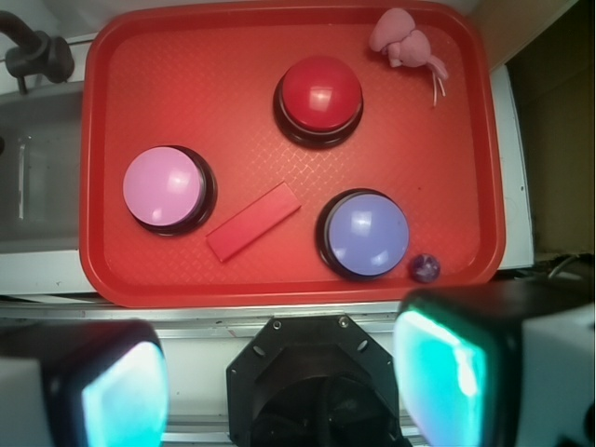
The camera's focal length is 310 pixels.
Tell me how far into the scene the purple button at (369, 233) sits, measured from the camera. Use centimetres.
26.5 centimetres
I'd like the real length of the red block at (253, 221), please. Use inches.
3.7 inches
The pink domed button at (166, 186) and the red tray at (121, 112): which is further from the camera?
the red tray
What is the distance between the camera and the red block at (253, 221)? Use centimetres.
29.1 centimetres
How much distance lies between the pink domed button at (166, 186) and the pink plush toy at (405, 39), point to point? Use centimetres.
27.1 centimetres
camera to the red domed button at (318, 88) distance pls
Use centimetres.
27.2 centimetres
